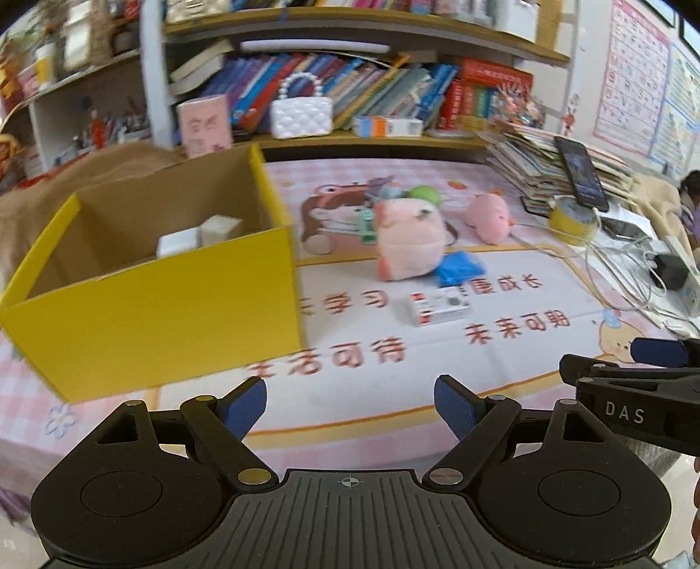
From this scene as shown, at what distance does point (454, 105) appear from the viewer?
25.41 inches

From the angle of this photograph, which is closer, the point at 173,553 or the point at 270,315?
the point at 173,553

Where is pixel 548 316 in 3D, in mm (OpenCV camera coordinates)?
(211, 16, 307)

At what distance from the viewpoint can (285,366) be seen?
0.26 meters

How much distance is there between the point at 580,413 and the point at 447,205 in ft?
1.49

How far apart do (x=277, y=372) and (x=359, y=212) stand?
27.4 cm

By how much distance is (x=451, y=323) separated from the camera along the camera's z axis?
0.30m

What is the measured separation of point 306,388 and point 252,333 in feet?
0.19

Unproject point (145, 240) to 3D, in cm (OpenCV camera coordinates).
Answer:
(-25.6, -7.6, 34.3)

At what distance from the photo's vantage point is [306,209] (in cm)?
45.1

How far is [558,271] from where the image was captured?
14.54 inches

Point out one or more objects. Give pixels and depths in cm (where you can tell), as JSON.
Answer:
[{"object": "blue packet", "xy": [460, 267], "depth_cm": 32.4}, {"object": "pink cup", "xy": [204, 127], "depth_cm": 44.1}, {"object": "small pink plush", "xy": [488, 216], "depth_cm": 38.6}, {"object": "fluffy tan cat", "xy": [66, 184]}, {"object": "large pink plush", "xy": [409, 245], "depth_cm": 30.0}, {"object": "yellow cardboard box", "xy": [166, 306], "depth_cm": 18.5}]

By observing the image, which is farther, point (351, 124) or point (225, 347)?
point (351, 124)

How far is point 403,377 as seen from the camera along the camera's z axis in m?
0.25

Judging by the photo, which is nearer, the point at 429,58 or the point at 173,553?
the point at 173,553

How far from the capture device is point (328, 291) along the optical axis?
0.32 m

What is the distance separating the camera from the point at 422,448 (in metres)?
0.21

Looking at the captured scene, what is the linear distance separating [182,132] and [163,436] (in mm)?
540
